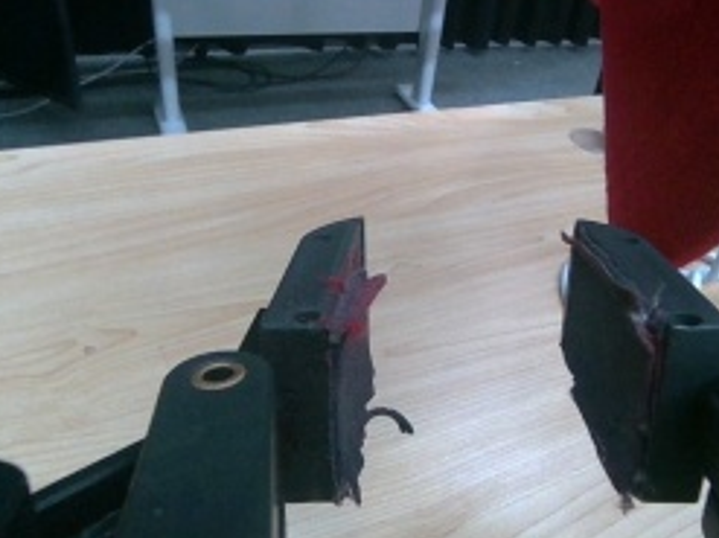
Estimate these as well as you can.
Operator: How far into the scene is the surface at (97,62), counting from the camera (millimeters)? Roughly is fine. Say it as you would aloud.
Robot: One thousand nine hundred sixty-five millimetres
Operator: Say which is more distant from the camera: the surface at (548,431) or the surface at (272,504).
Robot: The surface at (548,431)
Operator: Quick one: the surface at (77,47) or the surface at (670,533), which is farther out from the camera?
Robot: The surface at (77,47)
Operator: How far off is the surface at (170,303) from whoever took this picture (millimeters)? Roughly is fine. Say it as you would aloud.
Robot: Three hundred twenty-six millimetres
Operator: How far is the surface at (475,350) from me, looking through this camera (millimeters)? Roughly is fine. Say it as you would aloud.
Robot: Three hundred seventeen millimetres
